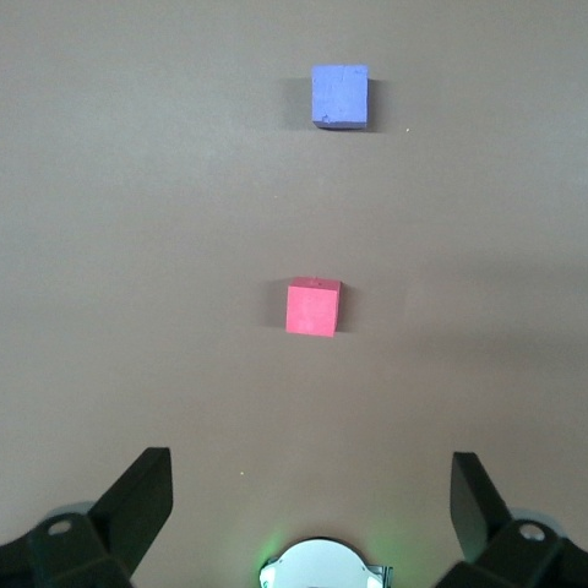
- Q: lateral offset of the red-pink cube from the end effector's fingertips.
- 2.7cm to the left
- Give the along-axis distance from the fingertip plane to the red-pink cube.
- Approximately 41.7cm
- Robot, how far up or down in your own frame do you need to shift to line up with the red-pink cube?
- 2.4cm up
